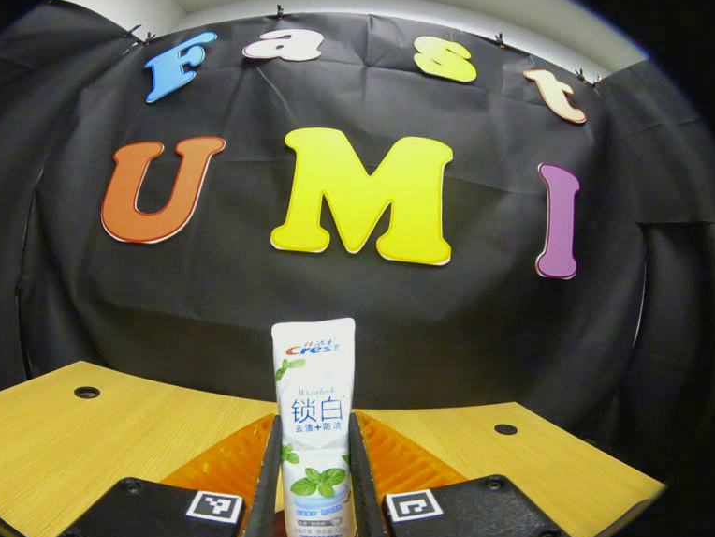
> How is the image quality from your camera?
The view is bright and mostly clear, with wide-angle distortion and dark corners.
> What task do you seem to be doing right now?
I seem to be gripping a tube of toothpaste, perhaps to pick it up or move it.
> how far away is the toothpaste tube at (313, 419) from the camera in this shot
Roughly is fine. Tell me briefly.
I'd estimate 0.12 m.
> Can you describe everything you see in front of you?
My two gripper fingers, with orange parts and small square markers beside them, are around an upright white Crest tube decorated with green leaves. Behind it is a light wood tabletop with two dark round holes. Beyond that, a black cloth backdrop carries large colorful letters reading "Fast UMI".
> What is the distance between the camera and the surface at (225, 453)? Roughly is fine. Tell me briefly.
Close to 0.09 m.
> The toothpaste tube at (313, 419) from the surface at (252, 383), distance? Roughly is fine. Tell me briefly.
Straight line: 0.42 m.
